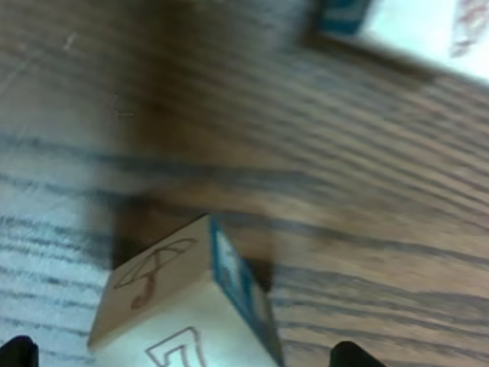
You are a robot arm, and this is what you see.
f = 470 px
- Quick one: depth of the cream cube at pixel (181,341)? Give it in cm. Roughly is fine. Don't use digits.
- Nine centimetres.
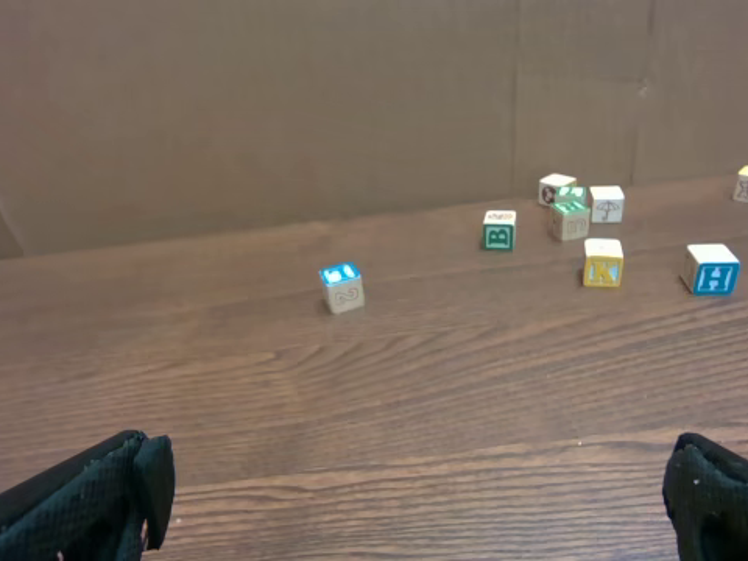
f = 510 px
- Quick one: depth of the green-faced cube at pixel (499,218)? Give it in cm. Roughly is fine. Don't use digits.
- Fifty centimetres.
